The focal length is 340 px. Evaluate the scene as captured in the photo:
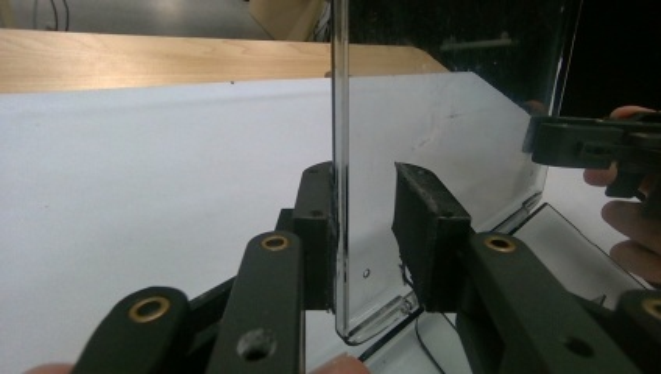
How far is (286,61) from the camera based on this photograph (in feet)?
1.179

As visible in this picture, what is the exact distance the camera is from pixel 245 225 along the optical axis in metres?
0.174

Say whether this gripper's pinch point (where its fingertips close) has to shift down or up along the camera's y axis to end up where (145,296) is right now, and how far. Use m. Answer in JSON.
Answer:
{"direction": "down", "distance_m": 0.018}

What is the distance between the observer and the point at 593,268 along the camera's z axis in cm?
20.5

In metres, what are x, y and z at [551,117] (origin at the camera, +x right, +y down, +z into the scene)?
(0.129, -0.041, 0.196)

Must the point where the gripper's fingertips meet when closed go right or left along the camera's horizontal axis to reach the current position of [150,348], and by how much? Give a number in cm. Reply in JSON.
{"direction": "left", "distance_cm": 3.7}

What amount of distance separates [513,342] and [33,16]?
5.689 feet

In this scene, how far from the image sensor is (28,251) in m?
0.129

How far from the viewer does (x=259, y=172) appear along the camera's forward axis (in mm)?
204

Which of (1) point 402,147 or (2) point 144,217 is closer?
(1) point 402,147

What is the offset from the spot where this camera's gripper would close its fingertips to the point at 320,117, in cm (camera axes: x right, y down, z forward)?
(-1.8, -5.7, 15.8)

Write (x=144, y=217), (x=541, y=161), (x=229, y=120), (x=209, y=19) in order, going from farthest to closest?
1. (x=209, y=19)
2. (x=229, y=120)
3. (x=541, y=161)
4. (x=144, y=217)

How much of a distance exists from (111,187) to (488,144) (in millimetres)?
187

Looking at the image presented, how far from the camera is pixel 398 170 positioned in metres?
0.102

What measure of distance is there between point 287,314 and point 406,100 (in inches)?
2.90

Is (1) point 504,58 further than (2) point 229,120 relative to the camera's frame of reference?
No

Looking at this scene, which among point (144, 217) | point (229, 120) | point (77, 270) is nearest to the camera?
point (77, 270)

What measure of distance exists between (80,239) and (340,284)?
11.5 cm

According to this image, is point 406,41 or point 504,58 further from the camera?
point 504,58

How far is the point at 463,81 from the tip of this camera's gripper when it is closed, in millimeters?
68

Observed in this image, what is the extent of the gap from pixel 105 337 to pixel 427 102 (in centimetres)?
10.8

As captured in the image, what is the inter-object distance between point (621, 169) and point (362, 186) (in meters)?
0.179

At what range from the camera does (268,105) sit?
0.255 m

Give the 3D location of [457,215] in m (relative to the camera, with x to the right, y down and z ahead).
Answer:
(0.029, 0.007, 0.077)

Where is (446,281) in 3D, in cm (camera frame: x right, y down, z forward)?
(2.8, 2.2, 8.1)

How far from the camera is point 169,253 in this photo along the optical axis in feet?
0.490

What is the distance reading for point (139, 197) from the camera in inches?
6.39
